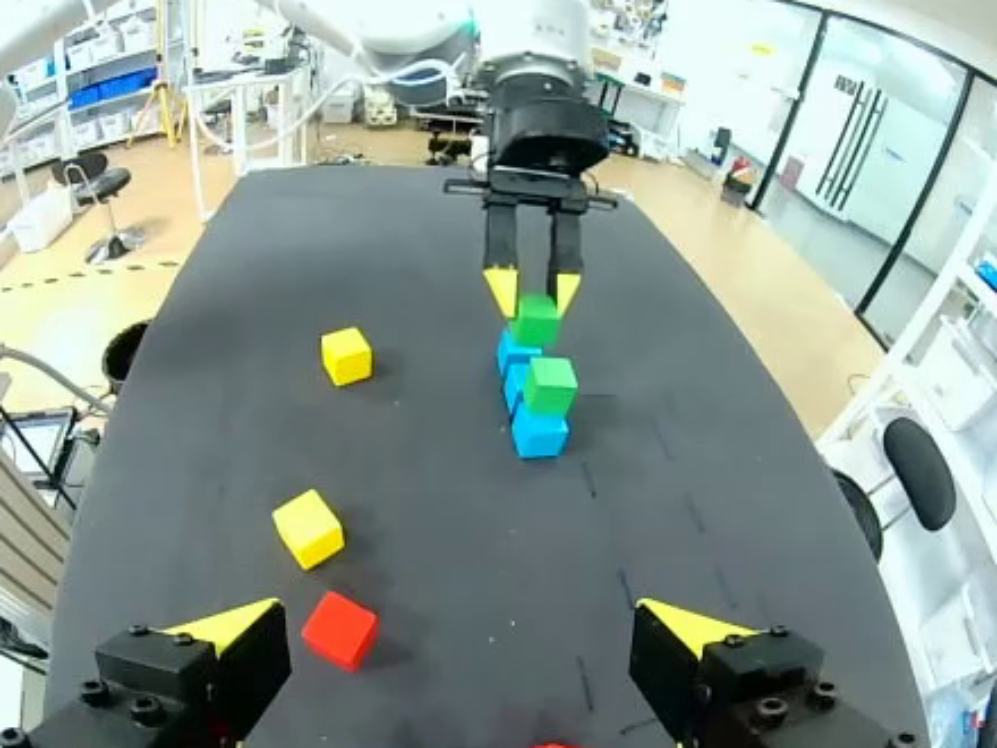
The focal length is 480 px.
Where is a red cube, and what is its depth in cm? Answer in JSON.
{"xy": [338, 631], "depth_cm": 22.3}
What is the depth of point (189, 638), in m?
0.07
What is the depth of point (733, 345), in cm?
51.1
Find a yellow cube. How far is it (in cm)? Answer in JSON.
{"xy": [309, 524], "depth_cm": 25.8}
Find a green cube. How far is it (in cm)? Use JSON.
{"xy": [549, 388], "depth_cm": 32.2}
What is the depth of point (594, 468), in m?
0.36
